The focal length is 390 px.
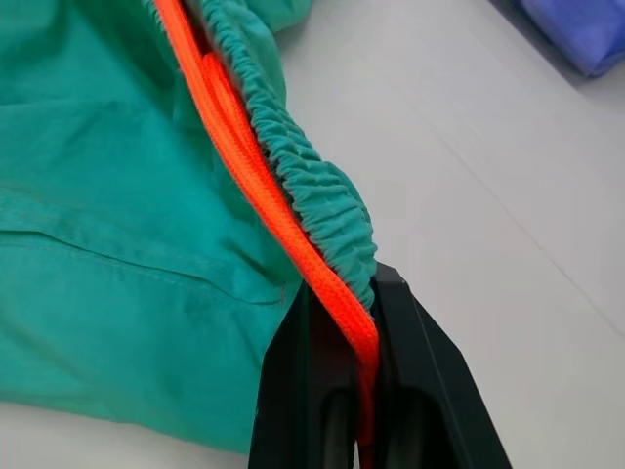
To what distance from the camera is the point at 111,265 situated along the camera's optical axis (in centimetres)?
14.5

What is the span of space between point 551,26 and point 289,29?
278mm

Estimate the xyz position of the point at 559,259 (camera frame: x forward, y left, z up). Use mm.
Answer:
(279, -183, -18)

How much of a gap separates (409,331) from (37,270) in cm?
14.0

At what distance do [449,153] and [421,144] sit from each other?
0.024 metres

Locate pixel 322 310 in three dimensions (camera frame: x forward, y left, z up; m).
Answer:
(0.067, -0.003, -0.013)

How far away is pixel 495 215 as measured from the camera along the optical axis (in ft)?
0.915

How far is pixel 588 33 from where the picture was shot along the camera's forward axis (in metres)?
0.361

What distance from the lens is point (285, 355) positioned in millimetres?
62

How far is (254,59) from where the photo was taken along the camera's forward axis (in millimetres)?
81

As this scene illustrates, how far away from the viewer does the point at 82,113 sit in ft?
0.539

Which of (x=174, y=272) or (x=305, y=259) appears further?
(x=174, y=272)

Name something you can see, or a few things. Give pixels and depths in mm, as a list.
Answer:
- orange drawstring (258, 176): 70 mm

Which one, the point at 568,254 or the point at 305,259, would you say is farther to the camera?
the point at 568,254

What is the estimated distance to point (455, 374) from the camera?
0.204 ft

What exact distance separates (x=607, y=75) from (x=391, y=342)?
19.81 inches

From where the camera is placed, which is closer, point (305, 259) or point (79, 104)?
point (305, 259)

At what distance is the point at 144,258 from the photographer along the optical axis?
14.5 cm
